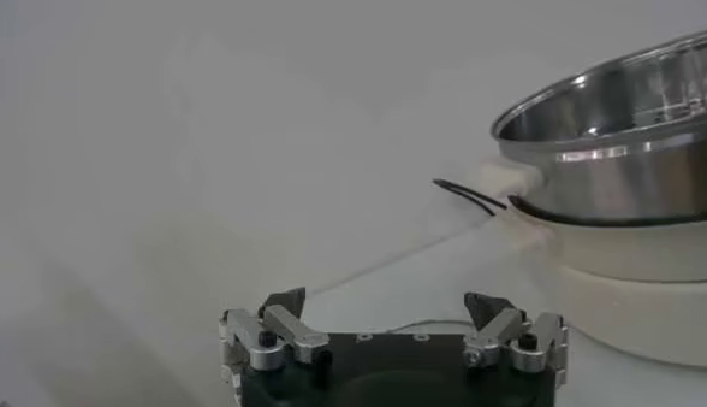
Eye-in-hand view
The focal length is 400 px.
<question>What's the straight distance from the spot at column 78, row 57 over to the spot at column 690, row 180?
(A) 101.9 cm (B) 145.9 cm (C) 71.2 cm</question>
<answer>(C)</answer>
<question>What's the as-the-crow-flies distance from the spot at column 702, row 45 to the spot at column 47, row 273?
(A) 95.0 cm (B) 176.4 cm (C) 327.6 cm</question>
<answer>(A)</answer>
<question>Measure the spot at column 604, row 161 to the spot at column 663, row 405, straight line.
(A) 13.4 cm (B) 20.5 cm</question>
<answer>(B)</answer>
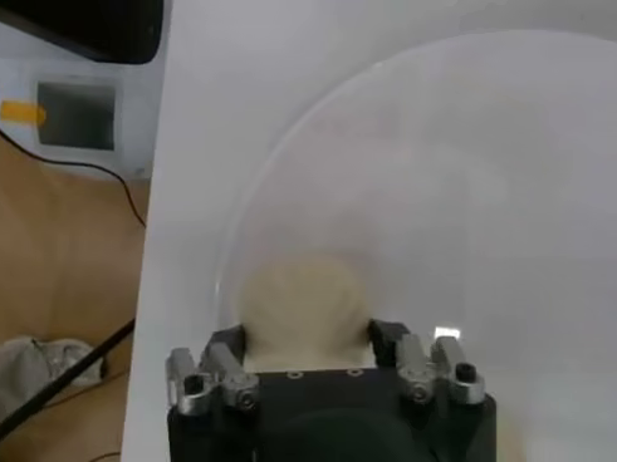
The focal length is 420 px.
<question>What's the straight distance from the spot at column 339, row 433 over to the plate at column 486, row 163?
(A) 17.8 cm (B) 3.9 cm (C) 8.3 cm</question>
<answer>(A)</answer>
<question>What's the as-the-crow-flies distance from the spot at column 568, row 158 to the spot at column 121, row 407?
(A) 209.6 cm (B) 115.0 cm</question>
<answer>(B)</answer>
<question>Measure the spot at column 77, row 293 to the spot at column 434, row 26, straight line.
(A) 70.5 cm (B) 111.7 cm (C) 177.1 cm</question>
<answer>(B)</answer>
